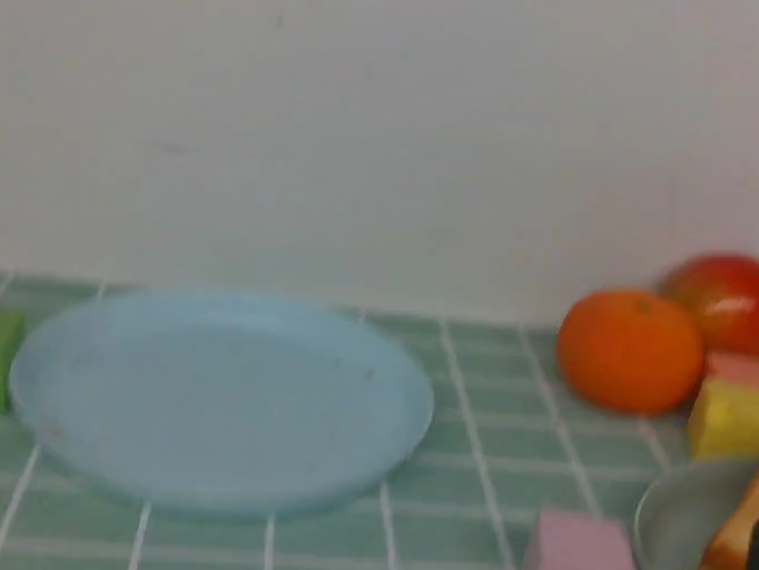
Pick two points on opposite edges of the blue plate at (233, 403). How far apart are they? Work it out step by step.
Real size ≈ 18.1 cm
Opposite edges: (13, 398), (432, 409)
Apparent size = √((432 − 13)² + (409 − 398)²) = 419 px
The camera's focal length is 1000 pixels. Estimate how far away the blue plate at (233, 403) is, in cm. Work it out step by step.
Distance from the camera = focal length × real size / apparent size = 1000 × 18.1 / 419 = 43.2 cm
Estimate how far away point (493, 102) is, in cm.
54.3
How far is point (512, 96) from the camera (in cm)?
54.2
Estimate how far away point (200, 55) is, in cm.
51.6
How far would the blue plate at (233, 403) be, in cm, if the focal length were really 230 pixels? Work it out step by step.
Distance from the camera = focal length × real size / apparent size = 230 × 18.1 / 419 = 9.9 cm
